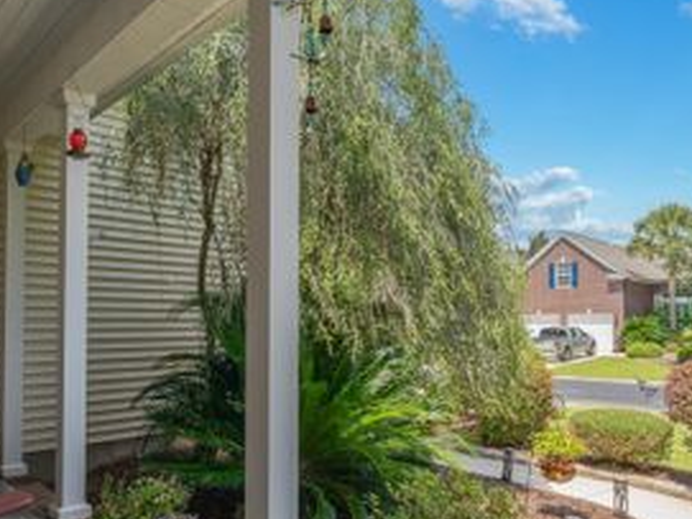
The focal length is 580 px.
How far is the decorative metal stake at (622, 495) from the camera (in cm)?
416.0
